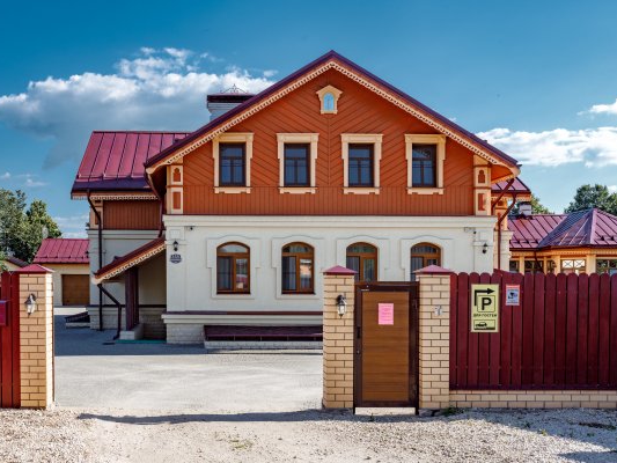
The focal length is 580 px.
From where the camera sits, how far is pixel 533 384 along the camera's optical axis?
8137mm

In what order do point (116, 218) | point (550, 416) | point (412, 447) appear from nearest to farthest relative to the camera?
point (412, 447) < point (550, 416) < point (116, 218)

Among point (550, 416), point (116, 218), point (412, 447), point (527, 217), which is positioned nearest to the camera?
point (412, 447)

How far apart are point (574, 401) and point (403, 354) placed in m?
2.56

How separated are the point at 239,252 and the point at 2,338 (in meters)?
8.63

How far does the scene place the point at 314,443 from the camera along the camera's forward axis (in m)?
6.72

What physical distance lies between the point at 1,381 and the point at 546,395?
24.7 feet

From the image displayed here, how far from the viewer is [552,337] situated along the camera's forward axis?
8.17m

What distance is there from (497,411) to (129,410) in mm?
5173

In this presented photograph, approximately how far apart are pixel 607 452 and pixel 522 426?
113 cm

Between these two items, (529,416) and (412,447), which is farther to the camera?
(529,416)

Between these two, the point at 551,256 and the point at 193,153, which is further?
the point at 551,256

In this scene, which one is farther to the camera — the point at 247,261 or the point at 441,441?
the point at 247,261

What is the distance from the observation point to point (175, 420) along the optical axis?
25.4 feet

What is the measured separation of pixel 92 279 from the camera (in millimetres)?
18226

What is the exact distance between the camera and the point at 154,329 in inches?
746

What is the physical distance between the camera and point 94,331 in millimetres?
19625

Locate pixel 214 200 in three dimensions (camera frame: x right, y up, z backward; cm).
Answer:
(-260, 85, -1615)

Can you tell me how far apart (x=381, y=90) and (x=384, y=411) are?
33.6 feet

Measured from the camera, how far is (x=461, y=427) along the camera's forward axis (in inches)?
283

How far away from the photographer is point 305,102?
16.3 meters

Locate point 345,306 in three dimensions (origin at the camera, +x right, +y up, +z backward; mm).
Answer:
(506, -1018, -7910)

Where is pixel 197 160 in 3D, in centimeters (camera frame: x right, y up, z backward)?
(-308, 197, -1616)
